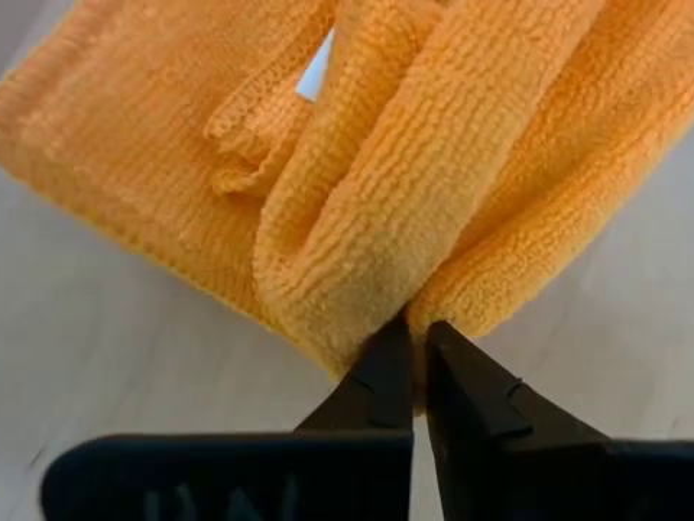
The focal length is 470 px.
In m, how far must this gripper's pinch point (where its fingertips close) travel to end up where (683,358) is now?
0.102

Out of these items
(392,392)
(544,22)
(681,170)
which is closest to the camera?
(392,392)

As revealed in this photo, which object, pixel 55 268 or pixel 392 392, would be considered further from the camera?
pixel 55 268

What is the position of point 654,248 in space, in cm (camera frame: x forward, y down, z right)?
(13.9, -0.4, 9.6)

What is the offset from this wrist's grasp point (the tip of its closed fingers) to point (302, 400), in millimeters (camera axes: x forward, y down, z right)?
(6, 14, -28)

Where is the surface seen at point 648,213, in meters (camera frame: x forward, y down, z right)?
(0.137, -0.014, 0.093)

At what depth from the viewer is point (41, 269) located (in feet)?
0.321

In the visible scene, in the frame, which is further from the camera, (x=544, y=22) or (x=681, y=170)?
(x=681, y=170)

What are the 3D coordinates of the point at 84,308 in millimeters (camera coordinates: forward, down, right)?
(100, 10, -54)

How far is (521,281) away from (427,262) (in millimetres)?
24

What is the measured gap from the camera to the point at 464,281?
0.101 metres

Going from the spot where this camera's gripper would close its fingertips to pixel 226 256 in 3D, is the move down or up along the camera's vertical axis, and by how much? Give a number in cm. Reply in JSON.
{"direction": "up", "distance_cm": 2.1}

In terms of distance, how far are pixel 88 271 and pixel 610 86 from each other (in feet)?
0.395

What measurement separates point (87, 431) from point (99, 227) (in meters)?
0.044

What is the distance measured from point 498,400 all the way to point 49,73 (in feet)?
0.334

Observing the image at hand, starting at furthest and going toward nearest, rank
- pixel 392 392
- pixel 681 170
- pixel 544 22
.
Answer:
pixel 681 170 → pixel 544 22 → pixel 392 392

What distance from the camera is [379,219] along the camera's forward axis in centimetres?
8.9

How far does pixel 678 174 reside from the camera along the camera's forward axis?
139 mm

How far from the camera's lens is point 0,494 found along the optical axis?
100mm

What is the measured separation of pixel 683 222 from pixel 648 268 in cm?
2.0

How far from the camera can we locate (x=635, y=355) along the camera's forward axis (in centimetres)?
14.1

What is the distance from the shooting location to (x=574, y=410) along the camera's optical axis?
137 mm

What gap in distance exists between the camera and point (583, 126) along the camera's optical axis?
103 millimetres

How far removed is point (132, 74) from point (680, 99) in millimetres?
120

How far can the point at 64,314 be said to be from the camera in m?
0.100

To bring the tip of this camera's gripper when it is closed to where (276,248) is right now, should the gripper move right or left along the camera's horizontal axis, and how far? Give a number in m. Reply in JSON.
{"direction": "left", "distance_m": 0.032}
